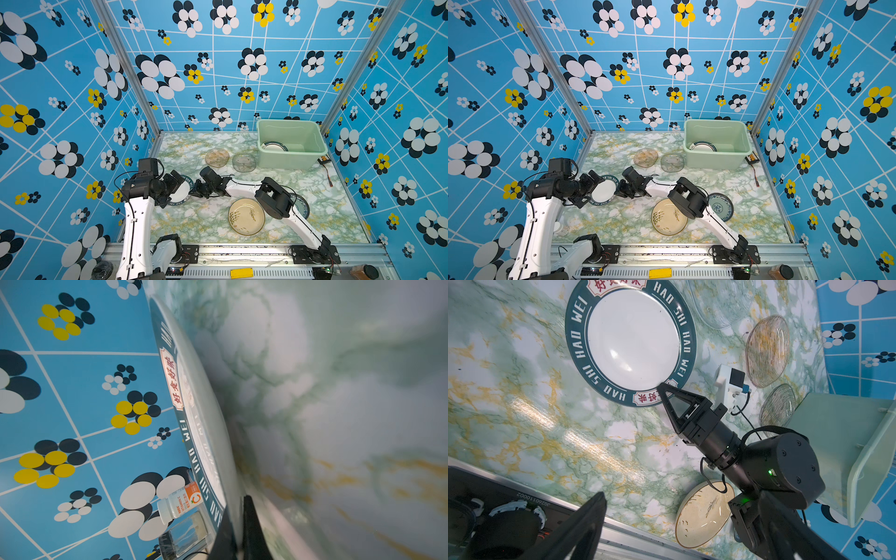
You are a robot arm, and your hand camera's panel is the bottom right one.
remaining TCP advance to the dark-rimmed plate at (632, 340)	20 centimeters.
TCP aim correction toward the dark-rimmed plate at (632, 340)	7 centimeters to the left, then 7 centimeters up.
